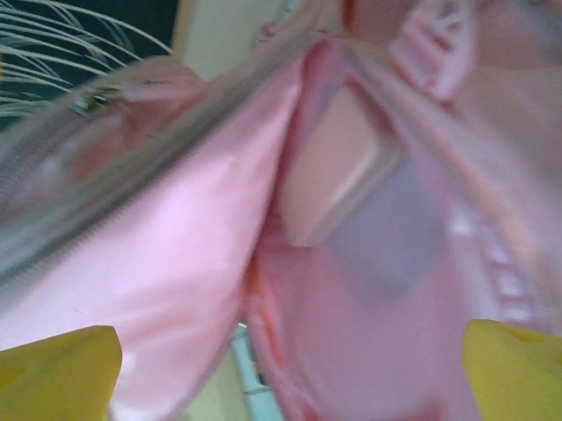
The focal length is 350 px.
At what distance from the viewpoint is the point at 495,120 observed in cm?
15.9

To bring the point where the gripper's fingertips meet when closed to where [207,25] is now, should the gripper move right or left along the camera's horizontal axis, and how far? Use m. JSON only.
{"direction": "left", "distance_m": 0.098}

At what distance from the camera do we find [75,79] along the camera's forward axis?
467 millimetres

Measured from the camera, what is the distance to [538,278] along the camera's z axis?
5.72 inches

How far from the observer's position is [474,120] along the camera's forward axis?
0.527 ft

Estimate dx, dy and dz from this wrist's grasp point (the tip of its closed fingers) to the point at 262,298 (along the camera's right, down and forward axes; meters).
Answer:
(-0.021, 0.053, 0.266)

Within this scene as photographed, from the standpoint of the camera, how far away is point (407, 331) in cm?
23.3

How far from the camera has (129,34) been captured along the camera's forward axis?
1.426ft

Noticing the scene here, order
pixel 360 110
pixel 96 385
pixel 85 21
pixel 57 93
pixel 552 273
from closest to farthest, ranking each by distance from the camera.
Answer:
pixel 96 385
pixel 552 273
pixel 360 110
pixel 85 21
pixel 57 93

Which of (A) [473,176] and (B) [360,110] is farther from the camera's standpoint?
(B) [360,110]

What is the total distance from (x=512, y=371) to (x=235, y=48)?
20.16 inches

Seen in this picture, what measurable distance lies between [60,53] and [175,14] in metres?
0.152

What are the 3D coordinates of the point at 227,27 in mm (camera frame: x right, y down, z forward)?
(-71, -250, 462)

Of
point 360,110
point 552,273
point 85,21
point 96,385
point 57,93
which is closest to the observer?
point 96,385

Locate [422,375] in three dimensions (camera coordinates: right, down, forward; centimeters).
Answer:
(9.1, 10.4, 22.1)

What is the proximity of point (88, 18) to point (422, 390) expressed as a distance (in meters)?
0.503

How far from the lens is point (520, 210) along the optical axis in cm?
14.8

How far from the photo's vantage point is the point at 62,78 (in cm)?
46.0

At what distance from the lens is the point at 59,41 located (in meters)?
0.417

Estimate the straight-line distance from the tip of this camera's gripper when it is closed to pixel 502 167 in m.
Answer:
0.127

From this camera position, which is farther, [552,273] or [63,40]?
[63,40]

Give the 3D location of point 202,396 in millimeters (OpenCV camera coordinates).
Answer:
(-159, 371, 698)

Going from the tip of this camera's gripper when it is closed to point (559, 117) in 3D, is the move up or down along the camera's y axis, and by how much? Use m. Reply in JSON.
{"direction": "up", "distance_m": 0.077}

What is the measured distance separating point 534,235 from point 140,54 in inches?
19.19

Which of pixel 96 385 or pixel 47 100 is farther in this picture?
pixel 47 100

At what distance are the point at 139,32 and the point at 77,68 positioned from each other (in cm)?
9.9

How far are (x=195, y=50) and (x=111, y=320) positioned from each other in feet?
1.289
